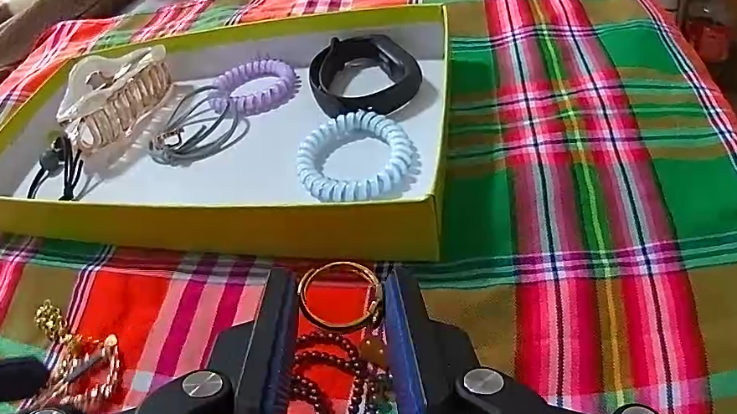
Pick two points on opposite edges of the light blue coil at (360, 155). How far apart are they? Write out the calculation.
Physical span ≈ 5.5 cm
Opposite edges: (297, 160), (416, 152)
Apparent span = √((416 - 297)² + (160 - 152)²) = 119 px
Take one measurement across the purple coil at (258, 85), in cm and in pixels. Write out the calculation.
Physical span ≈ 5.1 cm
Opposite edges: (213, 101), (295, 73)
Apparent span = √((295 - 213)² + (101 - 73)²) = 87 px
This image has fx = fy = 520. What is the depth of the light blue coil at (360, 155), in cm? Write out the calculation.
Depth = focal length · physical span / apparent span = 520 · 5.5 / 119 = 24.0 cm
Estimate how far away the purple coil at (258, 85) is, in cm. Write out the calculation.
Depth = focal length · physical span / apparent span = 520 · 5.1 / 87 = 30.5 cm
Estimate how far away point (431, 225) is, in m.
0.176
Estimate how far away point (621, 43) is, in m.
0.260
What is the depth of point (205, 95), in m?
0.317
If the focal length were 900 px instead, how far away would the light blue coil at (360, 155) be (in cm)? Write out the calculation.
Depth = focal length · physical span / apparent span = 900 · 5.5 / 119 = 41.6 cm
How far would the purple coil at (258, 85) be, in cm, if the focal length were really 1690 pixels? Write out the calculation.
Depth = focal length · physical span / apparent span = 1690 · 5.1 / 87 = 99.1 cm
